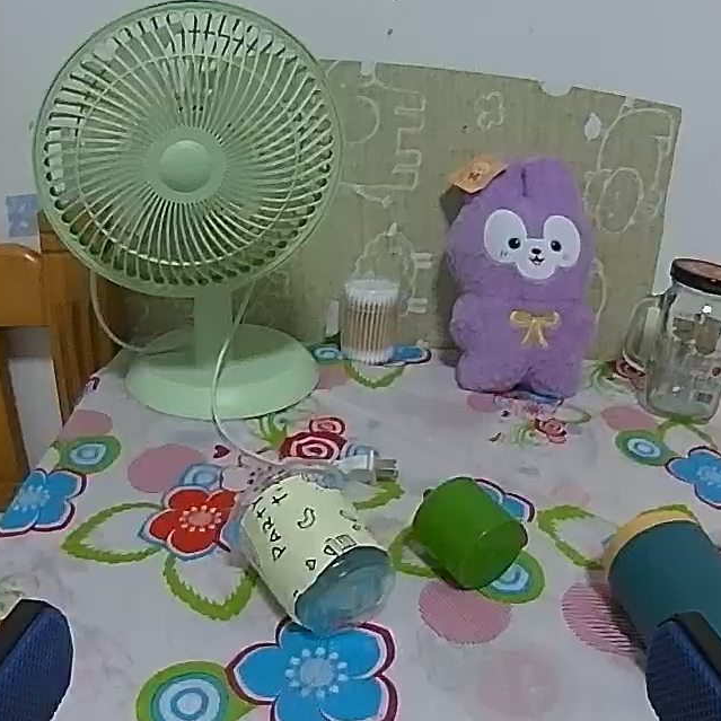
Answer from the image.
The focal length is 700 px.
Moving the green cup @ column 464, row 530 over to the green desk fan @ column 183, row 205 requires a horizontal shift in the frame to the left.
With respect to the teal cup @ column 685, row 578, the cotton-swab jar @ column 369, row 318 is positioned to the left in the frame.
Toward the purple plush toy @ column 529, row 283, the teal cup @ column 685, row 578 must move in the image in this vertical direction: up.
